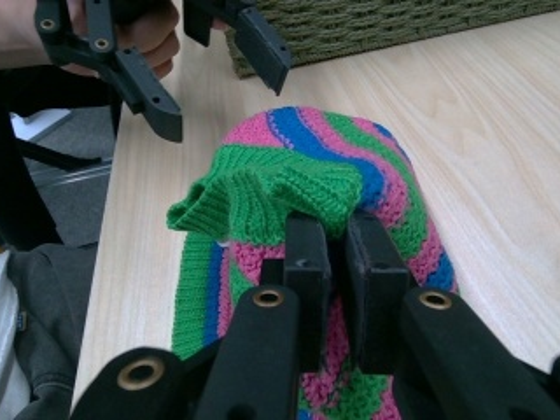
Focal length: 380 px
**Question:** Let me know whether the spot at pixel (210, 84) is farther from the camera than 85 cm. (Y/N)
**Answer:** N.

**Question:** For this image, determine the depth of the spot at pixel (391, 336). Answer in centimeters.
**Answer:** 7.6

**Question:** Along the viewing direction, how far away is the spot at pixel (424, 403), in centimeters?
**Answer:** 6.4

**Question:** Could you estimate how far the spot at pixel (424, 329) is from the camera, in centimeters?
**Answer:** 6.1

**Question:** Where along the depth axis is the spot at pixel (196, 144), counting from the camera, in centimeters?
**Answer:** 29.4

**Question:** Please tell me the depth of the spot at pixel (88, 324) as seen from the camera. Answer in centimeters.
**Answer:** 20.8

